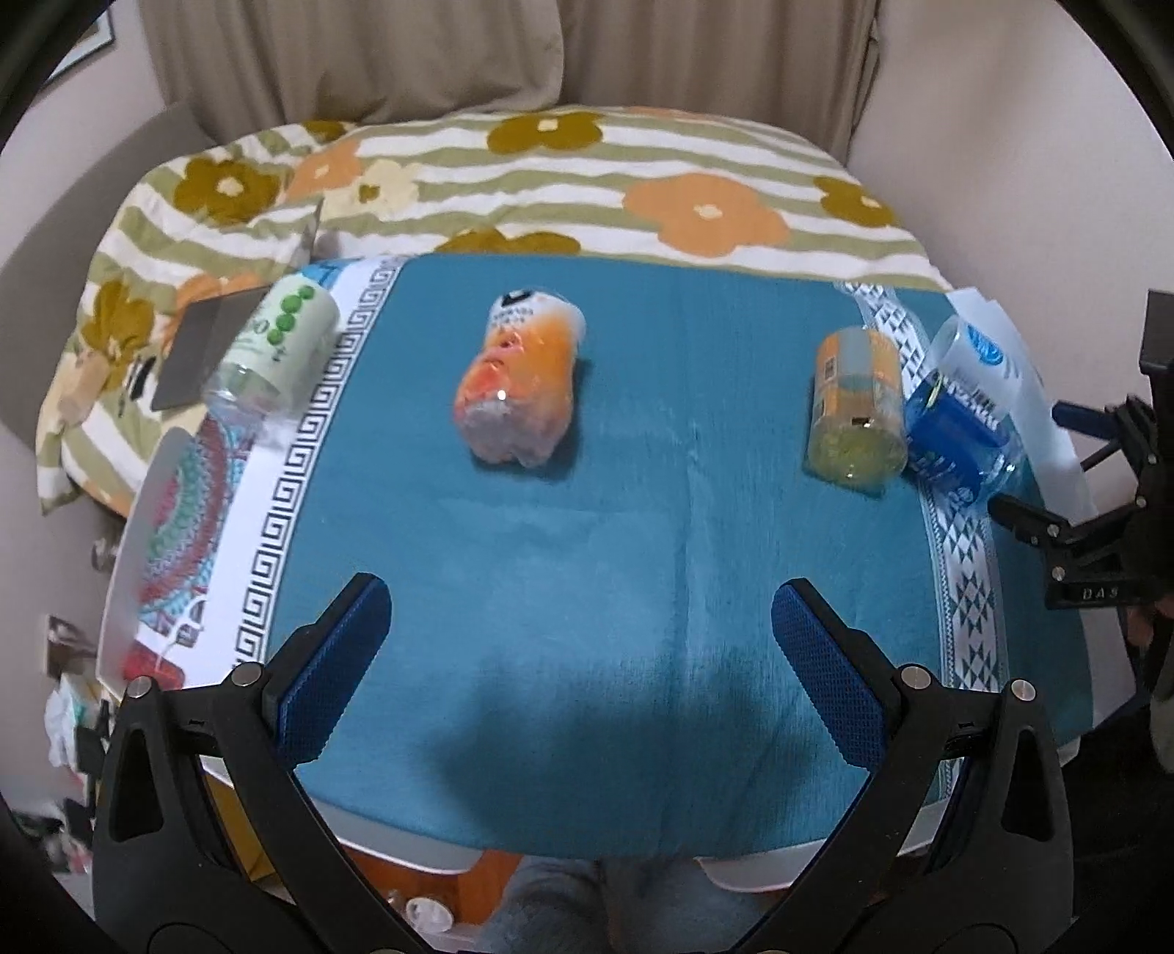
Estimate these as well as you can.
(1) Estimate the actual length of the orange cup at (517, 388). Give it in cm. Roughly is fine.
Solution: 9 cm.
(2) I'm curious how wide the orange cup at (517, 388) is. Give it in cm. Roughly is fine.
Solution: 5 cm.
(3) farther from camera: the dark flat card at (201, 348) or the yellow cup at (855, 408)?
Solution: The dark flat card.
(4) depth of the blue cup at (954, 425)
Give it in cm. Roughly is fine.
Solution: 20 cm.
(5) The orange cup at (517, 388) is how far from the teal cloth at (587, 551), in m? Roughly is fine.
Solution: 0.09 m.
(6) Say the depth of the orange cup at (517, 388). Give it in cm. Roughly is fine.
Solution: 21 cm.
